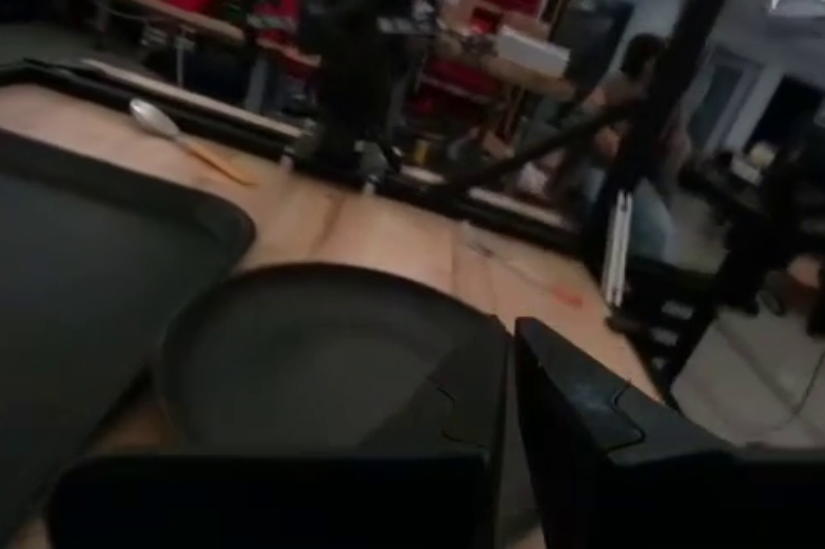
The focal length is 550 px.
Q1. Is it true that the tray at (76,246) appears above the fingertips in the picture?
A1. yes

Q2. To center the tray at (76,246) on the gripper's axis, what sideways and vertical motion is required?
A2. left: 0.288 m, down: 0.072 m

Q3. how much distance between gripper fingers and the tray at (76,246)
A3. 0.396 m

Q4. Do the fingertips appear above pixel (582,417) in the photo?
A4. yes

